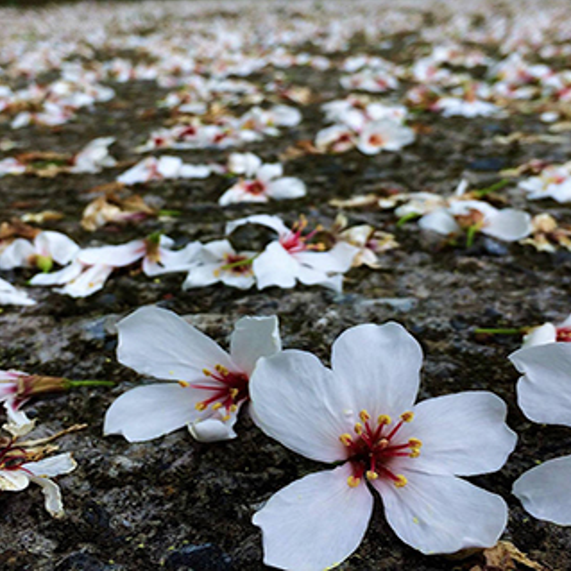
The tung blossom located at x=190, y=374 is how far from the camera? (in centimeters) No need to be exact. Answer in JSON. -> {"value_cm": 14}
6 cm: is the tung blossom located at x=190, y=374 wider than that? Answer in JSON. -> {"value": false}
